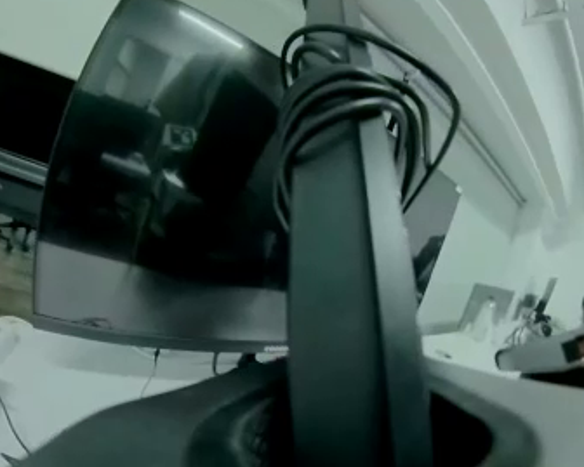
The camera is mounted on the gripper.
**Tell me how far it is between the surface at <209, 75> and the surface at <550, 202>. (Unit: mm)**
3032 mm

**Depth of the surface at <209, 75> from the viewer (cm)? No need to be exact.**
25 cm

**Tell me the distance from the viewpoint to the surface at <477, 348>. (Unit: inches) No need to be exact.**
34 in

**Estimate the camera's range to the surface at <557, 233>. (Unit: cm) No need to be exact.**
197 cm

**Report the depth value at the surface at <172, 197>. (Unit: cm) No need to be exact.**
27 cm

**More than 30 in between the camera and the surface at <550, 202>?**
Yes

